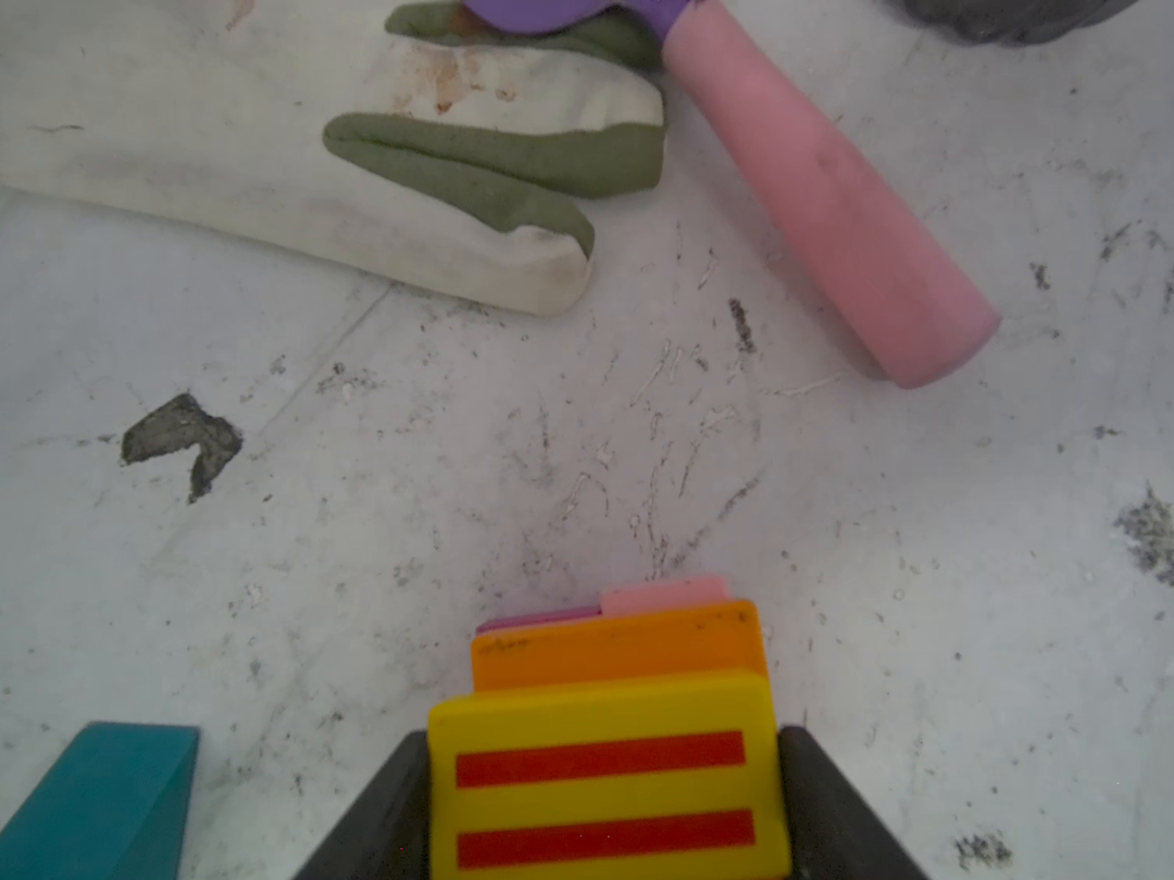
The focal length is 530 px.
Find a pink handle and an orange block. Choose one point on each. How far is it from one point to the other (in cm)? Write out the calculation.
Pink handle: pixel (906, 298), depth ≈ 12.0 cm
Orange block: pixel (709, 637), depth ≈ 10.4 cm
Difference across the image ≈ 8.2 cm
Depth difference = 12.0 − 10.4 = 1.6 cm
Total distance = √(difference across the image² + depth difference²) = √(8.2² + 1.6²) = 8.4 cm
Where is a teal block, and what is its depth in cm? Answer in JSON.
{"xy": [77, 868], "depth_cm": 11.0}
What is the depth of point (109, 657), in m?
0.134
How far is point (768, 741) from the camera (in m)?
0.085
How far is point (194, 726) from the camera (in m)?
0.131
